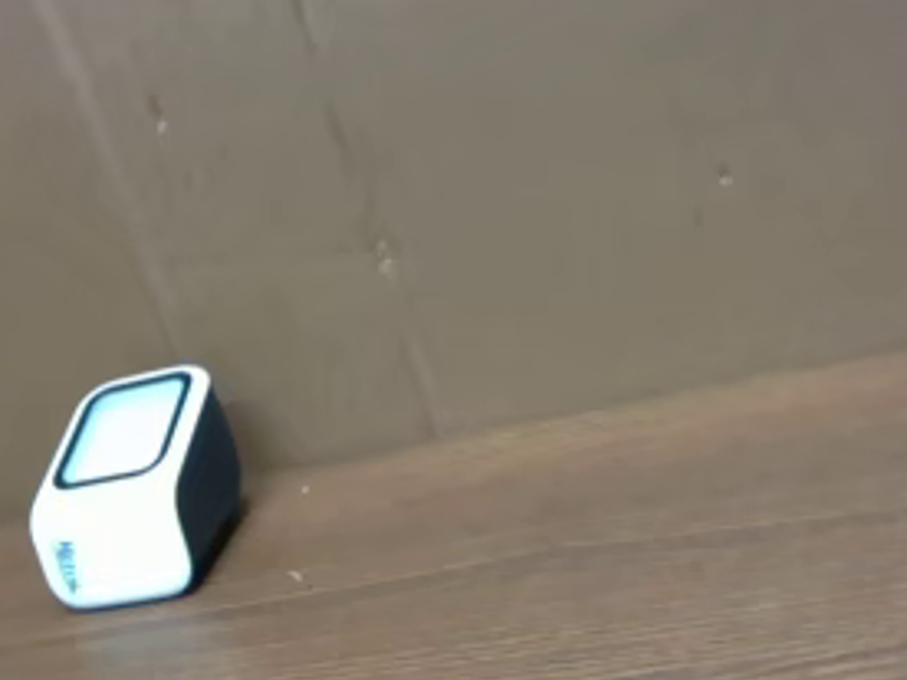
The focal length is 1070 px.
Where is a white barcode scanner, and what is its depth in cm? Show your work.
Location: (133, 514)
Opposite edges: (30, 513), (238, 467)
Apparent size = sqrt((238 - 30)^2 + (513 - 467)^2) = 213 px
Physical size: about 11.9 cm
Depth = focal length * physical size / apparent size = 1070 * 11.9 / 213 = 59.8 cm
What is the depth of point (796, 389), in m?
0.581
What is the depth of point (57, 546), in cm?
56.7
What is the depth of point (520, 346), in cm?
63.0
